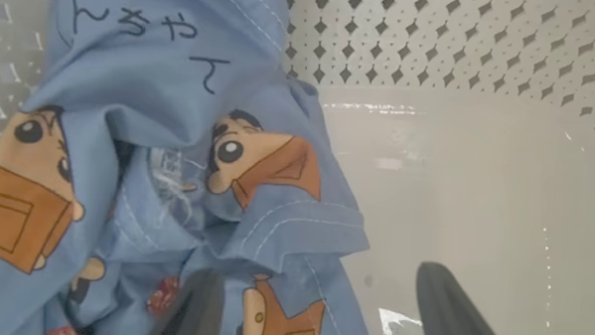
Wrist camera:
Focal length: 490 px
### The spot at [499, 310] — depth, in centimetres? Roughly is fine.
23

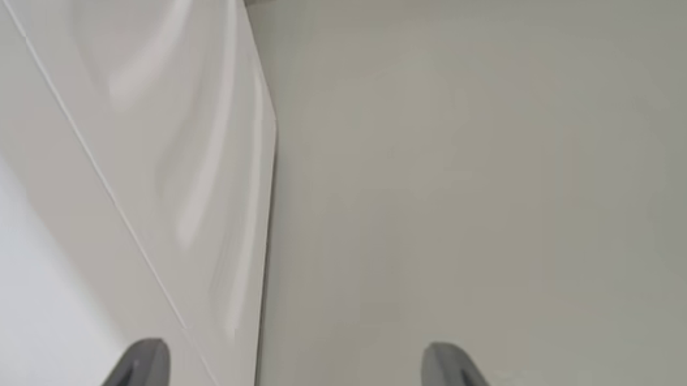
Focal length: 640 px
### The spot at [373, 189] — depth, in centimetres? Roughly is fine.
60

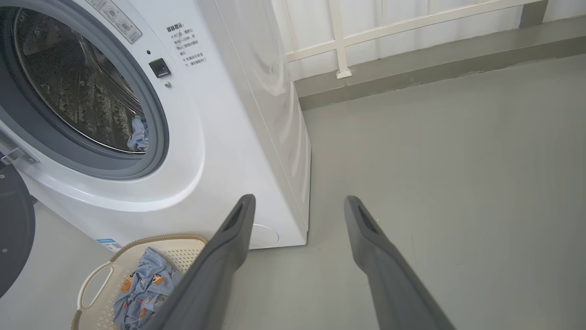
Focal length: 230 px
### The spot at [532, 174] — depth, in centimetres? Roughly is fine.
51

